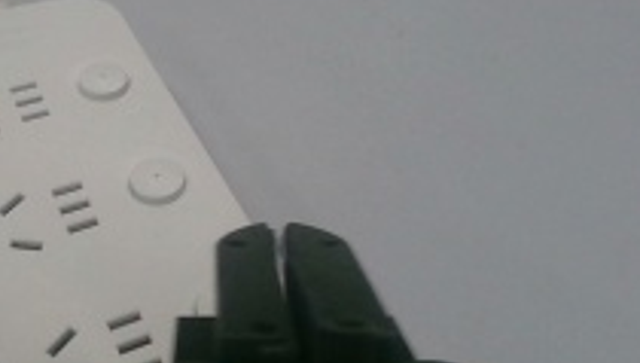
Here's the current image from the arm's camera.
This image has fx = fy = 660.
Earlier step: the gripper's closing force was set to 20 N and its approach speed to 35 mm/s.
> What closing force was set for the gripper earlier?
20 N
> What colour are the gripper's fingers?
Black or very dark
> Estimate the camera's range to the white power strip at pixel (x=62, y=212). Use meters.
0.157
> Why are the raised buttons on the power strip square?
They aren't square; they're round.
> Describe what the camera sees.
A white power strip with slotted sockets and raised round buttons lies on a plain grey surface, running along the left side of the view. The two dark fingers of a gripper reach in from the bottom, close together near the strip's edge. The rest of the surface on the right is empty.
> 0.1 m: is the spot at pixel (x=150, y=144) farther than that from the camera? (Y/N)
Y
